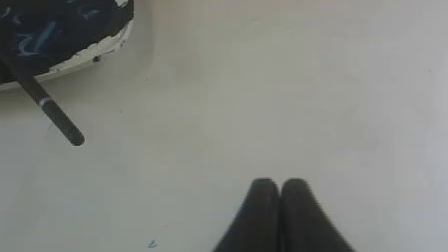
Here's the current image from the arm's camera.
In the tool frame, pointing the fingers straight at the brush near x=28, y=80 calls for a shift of 19.2 cm left and 6.1 cm down.
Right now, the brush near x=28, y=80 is 34.0 cm from the gripper tips.
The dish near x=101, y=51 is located 34.2 cm from the end effector's fingertips.
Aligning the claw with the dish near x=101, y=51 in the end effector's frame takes 14.3 cm left and 4.7 cm down.
